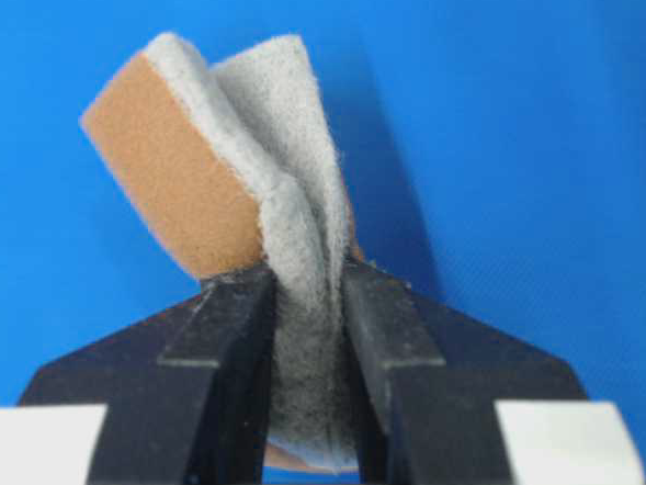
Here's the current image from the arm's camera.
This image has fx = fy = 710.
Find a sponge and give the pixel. (x=193, y=161)
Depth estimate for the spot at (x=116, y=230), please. Around 18.2 centimetres.
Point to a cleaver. Cleaver not found.
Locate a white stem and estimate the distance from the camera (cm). No white stem in view.
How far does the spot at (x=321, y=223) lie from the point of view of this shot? Around 15.8 centimetres.
